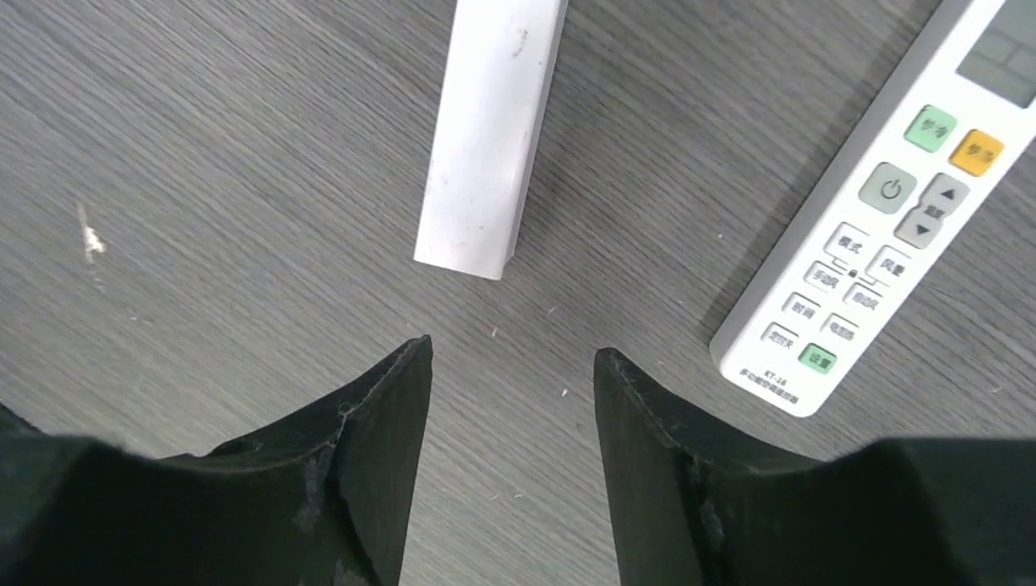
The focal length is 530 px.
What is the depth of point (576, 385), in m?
0.198
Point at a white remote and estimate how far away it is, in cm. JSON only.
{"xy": [943, 133], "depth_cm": 14.2}
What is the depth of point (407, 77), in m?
0.178
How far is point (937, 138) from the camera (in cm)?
14.2
